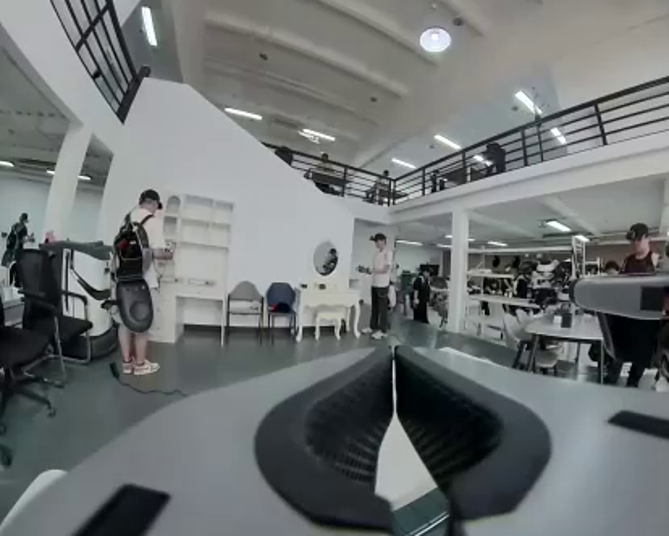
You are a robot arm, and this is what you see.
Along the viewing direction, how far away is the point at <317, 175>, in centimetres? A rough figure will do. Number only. 574
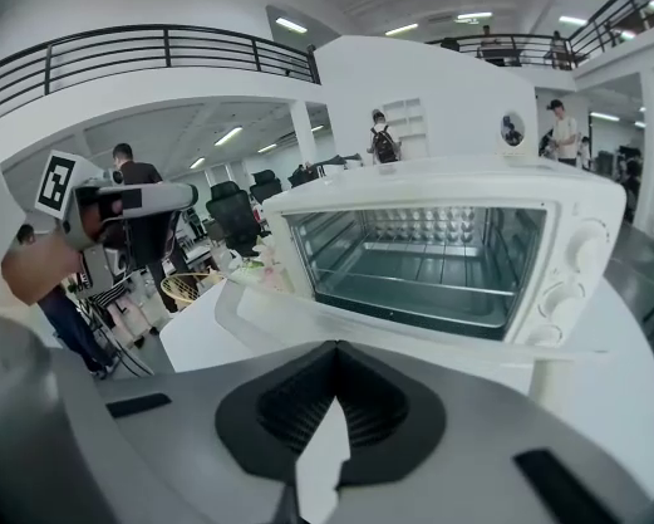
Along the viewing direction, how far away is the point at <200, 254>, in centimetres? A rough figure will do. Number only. 208
